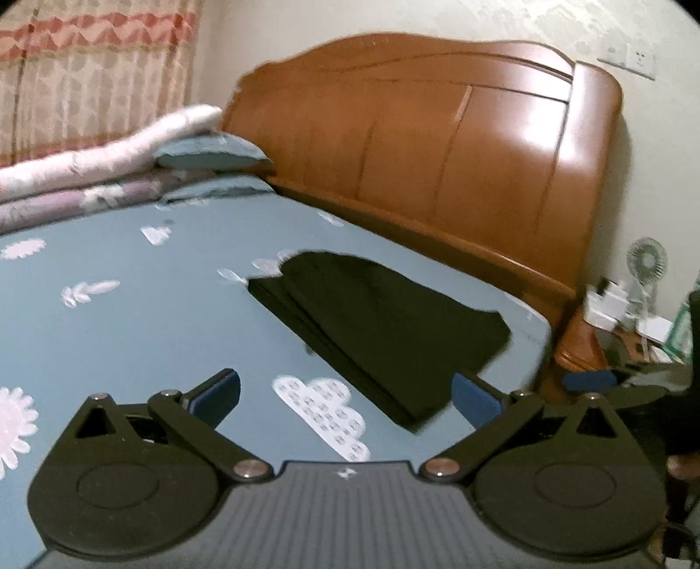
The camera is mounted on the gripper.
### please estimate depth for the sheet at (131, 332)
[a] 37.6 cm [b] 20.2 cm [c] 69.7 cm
a

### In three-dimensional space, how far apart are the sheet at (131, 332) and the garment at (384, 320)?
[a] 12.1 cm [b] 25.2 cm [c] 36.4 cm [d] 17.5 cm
c

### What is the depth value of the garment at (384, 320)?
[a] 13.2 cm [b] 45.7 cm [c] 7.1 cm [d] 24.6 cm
b

